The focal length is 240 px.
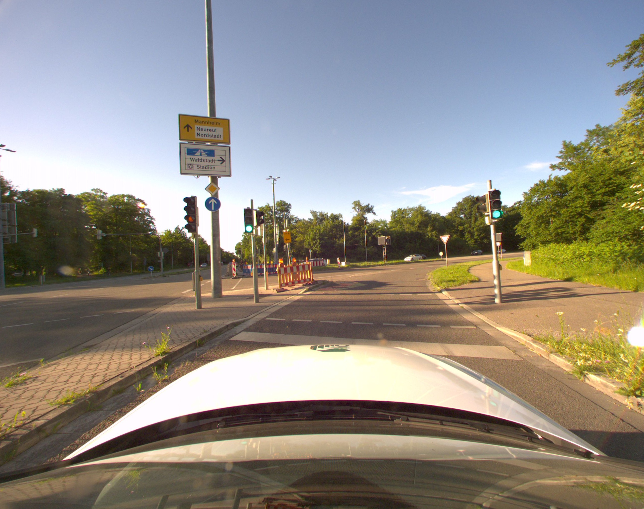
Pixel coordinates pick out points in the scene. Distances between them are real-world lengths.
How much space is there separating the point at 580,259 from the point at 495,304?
8.81m

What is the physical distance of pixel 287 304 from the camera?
7.61 metres

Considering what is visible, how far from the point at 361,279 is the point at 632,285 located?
1006cm

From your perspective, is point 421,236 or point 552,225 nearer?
point 552,225

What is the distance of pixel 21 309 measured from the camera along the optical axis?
9045 millimetres

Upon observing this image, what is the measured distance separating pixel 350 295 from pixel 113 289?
16.4m

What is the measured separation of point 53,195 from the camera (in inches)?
1713

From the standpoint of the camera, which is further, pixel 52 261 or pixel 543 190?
pixel 52 261

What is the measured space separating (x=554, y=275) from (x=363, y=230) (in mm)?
57155

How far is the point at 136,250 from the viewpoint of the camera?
210ft

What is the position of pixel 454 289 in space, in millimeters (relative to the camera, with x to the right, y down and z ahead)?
(5012, 1410, 9410)

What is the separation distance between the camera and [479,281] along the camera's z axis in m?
11.0

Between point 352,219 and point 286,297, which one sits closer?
point 286,297

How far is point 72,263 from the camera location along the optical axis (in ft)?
154

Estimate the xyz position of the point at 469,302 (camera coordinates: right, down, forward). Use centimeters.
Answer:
(428, 146, 722)

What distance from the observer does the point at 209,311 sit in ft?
22.9

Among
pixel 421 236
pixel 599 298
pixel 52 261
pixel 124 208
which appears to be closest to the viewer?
pixel 599 298

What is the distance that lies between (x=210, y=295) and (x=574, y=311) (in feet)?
38.3

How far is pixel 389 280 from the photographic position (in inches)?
529

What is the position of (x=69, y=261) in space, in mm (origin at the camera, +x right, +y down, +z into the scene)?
(-49398, 1536, 46343)

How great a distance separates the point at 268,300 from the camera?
8.45 meters

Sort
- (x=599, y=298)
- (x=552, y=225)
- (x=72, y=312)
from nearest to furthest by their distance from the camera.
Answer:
(x=599, y=298), (x=72, y=312), (x=552, y=225)

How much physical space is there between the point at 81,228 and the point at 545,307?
66.9m
